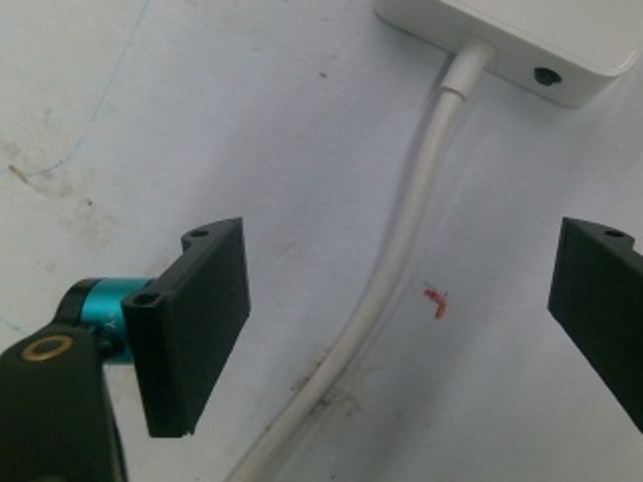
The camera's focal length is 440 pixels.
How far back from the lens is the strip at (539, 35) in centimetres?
12.1
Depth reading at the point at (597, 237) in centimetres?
8.8
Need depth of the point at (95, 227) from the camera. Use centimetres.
18.2
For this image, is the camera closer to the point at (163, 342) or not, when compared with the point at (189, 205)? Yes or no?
yes
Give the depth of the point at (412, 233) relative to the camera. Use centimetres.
15.4
